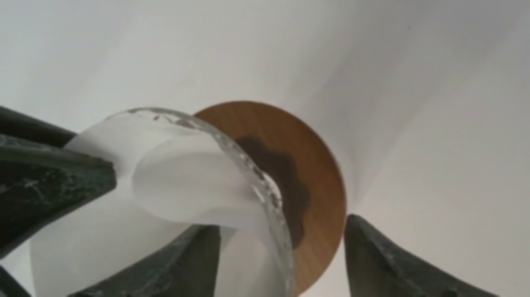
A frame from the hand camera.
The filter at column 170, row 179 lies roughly 0.04 m from the fingertips.
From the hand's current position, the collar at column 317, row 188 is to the right.
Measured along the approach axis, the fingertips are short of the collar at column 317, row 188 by 0.03 m.
